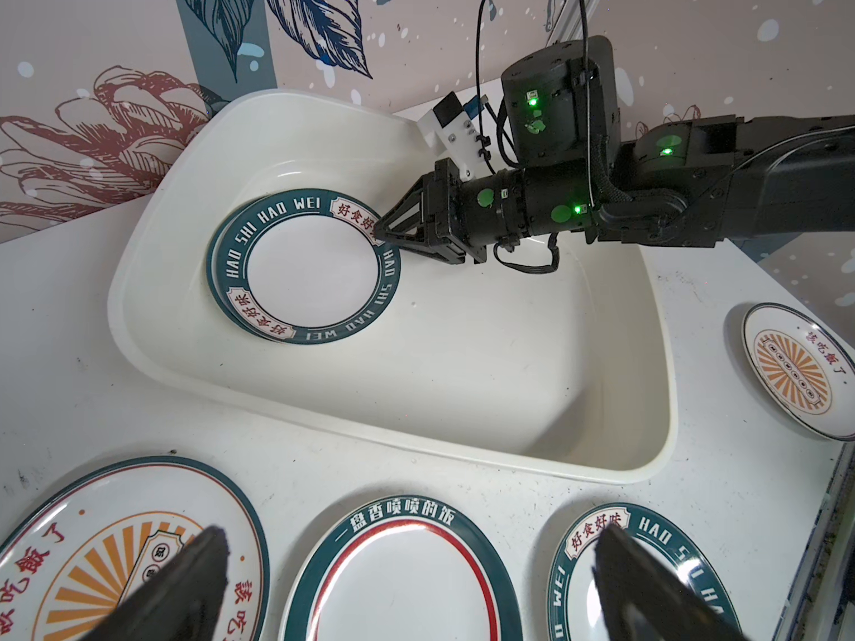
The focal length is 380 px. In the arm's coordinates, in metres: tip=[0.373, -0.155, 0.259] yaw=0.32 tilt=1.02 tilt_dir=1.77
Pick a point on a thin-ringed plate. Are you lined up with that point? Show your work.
Thin-ringed plate: at (403, 598)
Where the gripper would land if lowered straight down: (349, 564)
Error right in the image ≈ 0.043 m
Error up in the image ≈ -0.022 m
Image right, in the arm's axes = (cos(yaw), sin(yaw)) = (cos(0.32), sin(0.32)) = (0.949, 0.315)
Image up, in the arm's axes = (-sin(yaw), cos(yaw)) = (-0.315, 0.949)
Move = error right × image right + error up × image up = 0.043 × (0.949, 0.315) + (-0.022) × (-0.315, 0.949) = (0.048, -0.007) m
Target = tip + move = (0.373, -0.155) + (0.048, -0.007) = (0.421, -0.162) m
Length of the move = √(0.048² + (-0.007)²) = 0.049 m
Lined up (within 0.02 m)? 0.049 ≥ 0.02, so no
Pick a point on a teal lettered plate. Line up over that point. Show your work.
Teal lettered plate: at (302, 275)
Where the gripper would land if lowered straight down: (349, 564)
Error right in the image ≈ -0.067 m
Error up in the image ≈ 0.245 m
Image right, in the arm's axes = (cos(yaw), sin(yaw)) = (cos(0.32), sin(0.32)) = (0.949, 0.315)
Image up, in the arm's axes = (-sin(yaw), cos(yaw)) = (-0.315, 0.949)
Move = error right × image right + error up × image up = -0.067 × (0.949, 0.315) + 0.245 × (-0.315, 0.949) = (-0.141, 0.211) m
Target = tip + move = (0.373, -0.155) + (-0.141, 0.211) = (0.232, 0.056) m
Length of the move = √((-0.141)² + 0.211²) = 0.254 m
Lined up already (within 0.02 m)? 0.254 ≥ 0.02, so no
